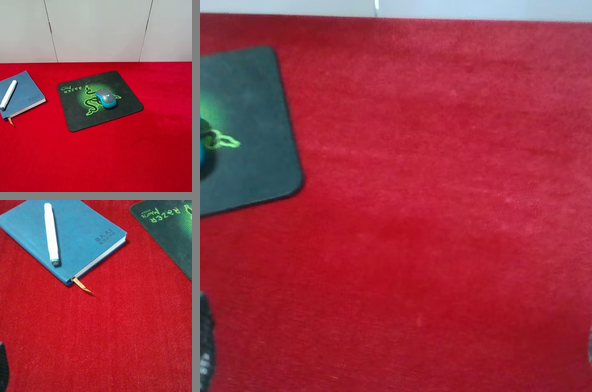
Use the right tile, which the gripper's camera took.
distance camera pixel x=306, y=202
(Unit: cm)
46.5 cm.

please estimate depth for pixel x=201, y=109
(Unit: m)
0.544 m.

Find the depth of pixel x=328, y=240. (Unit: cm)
43.8 cm.

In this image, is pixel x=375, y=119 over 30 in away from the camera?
No.

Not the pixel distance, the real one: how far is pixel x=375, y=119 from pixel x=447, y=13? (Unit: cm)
22.0 cm.

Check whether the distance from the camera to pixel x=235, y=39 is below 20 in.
No.

